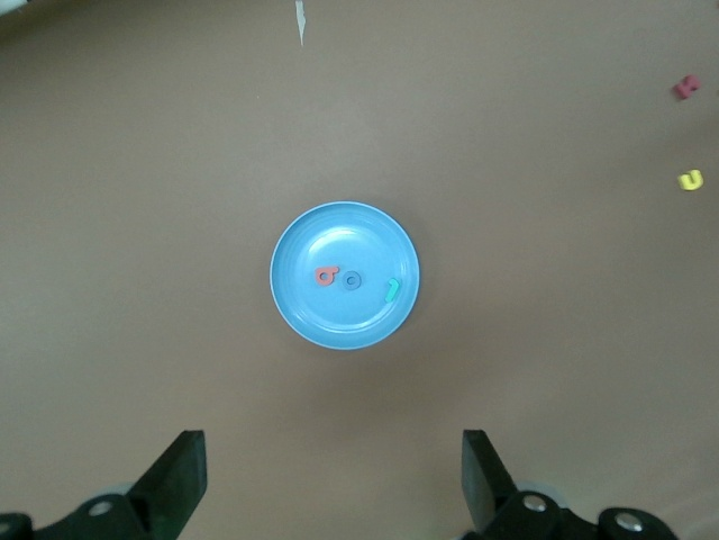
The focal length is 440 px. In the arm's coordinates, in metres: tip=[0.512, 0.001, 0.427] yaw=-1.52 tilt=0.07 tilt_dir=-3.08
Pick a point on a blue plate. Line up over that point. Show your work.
Blue plate: at (345, 264)
Going straight down, the gripper lands at: (355, 270)
Offset right in the picture ≈ -0.014 m
Offset up in the picture ≈ 0.008 m
Picture right, in the arm's axes = (cos(yaw), sin(yaw)) = (cos(-1.52), sin(-1.52)) = (0.051, -0.999)
Picture up, in the arm's axes = (-sin(yaw), cos(yaw)) = (0.999, 0.051)
Move = offset right × picture right + offset up × picture up = -0.014 × (0.051, -0.999) + 0.008 × (0.999, 0.051) = (0.007, 0.014) m
New position = tip + move = (0.512, 0.001) + (0.007, 0.014) = (0.519, 0.015) m
Distance to move = √(0.007² + 0.014²) = 0.016 m
Lined up before the move (within 0.02 m)? 0.016 < 0.02, so yes
